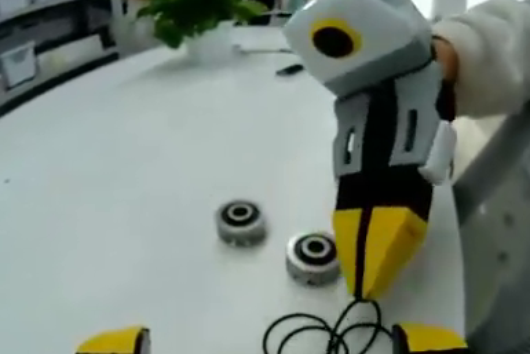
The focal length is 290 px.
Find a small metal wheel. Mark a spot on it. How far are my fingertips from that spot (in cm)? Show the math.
Where the fingertips would meet: pixel (275, 331), depth ≈ 11.6 cm
Small metal wheel: pixel (311, 255), depth ≈ 19.9 cm
Forward = object depth - fingertip depth = 19.9 - 11.6 = 8.3 cm
Right of the fingertips ≈ 2.8 cm
Down from the fingertips ≈ -1.6 cm
Straight-line distance = √(forward² + right² + down²) = √(8.3² + 2.8² + (-1.6)²) = 8.9 cm
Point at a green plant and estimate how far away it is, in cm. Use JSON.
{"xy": [186, 7], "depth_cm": 64.0}
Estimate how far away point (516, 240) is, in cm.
20.1
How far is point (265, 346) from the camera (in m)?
0.17
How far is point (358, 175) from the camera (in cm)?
16.0
